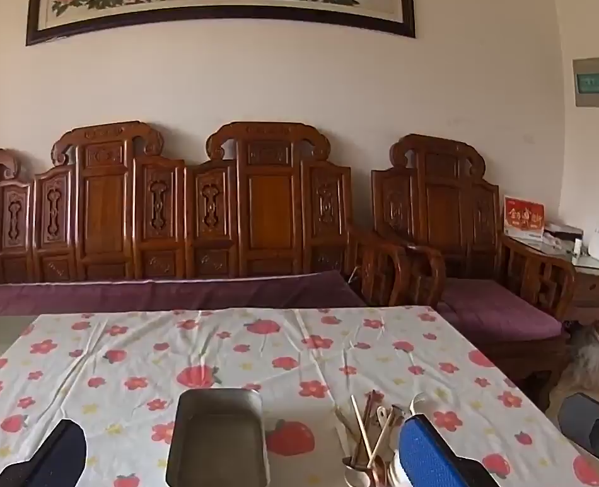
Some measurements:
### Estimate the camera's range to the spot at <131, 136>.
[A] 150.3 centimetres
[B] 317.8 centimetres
[A]

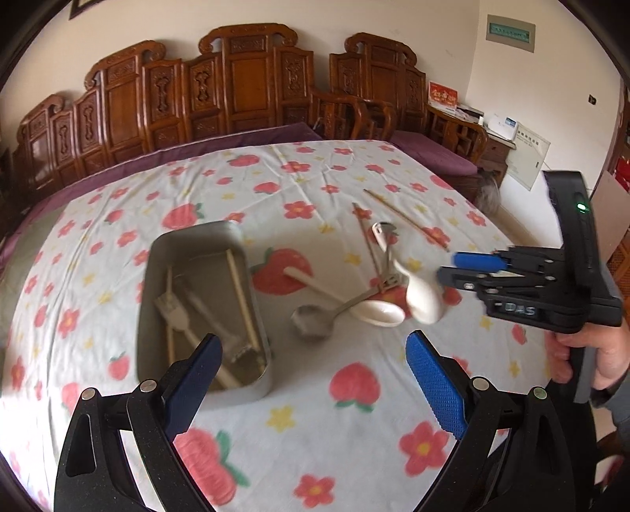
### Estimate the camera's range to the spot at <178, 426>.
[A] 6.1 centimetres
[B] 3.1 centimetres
[A]

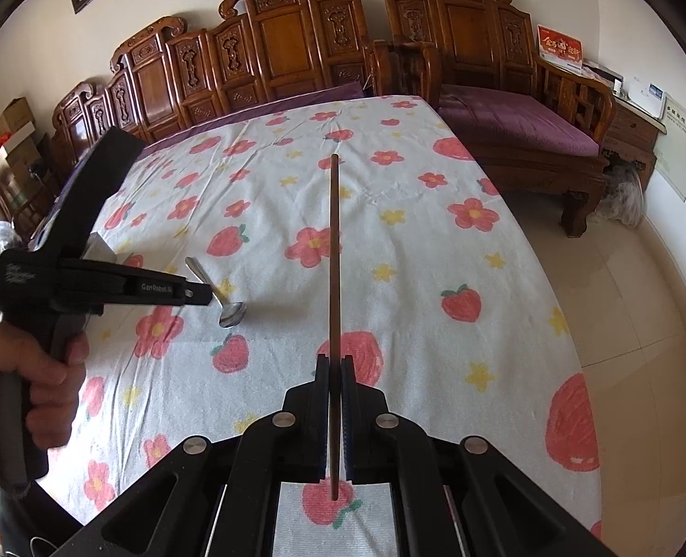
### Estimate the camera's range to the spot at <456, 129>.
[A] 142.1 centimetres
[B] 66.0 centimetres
[B]

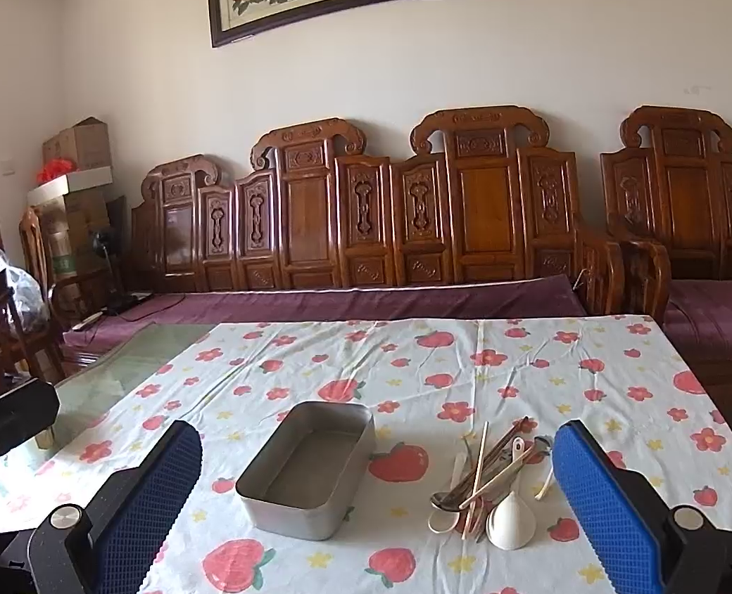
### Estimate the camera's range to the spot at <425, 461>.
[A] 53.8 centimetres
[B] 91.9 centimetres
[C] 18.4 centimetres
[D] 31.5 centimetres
[A]

